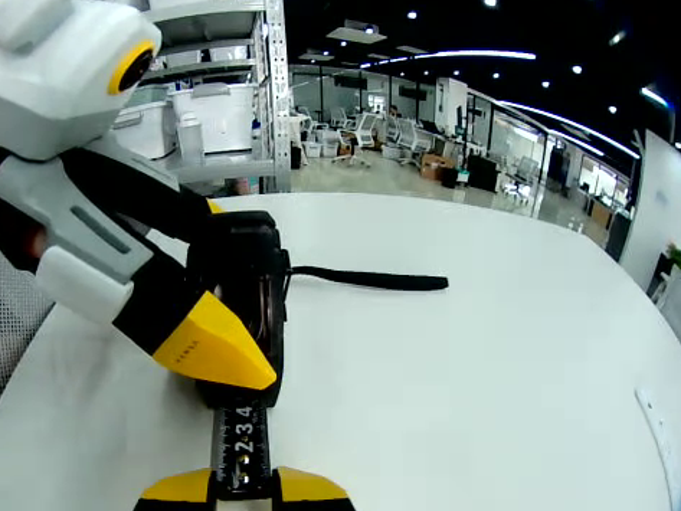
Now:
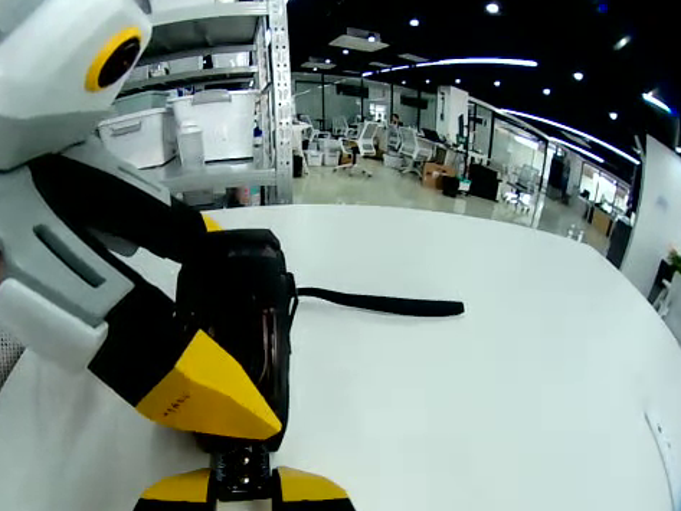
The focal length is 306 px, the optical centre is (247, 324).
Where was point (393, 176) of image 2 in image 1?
[392, 167]
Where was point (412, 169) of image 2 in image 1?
[411, 160]
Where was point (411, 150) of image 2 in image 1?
[409, 141]
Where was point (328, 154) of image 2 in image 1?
[327, 146]
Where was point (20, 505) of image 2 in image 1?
[34, 473]
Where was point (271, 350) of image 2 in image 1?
[267, 310]
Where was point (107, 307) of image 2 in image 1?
[133, 269]
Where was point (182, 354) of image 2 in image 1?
[193, 308]
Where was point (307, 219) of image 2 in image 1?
[305, 206]
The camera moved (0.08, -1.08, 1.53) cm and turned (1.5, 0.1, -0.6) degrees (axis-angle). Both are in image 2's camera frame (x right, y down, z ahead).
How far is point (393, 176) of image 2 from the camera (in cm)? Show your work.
Same point in image 1: (392, 167)
Lens distortion: too large to triangulate
Estimated depth: about 369.2 cm
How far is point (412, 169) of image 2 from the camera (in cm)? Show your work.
Same point in image 1: (411, 160)
Lens distortion: too large to triangulate
Estimated depth: about 369.2 cm
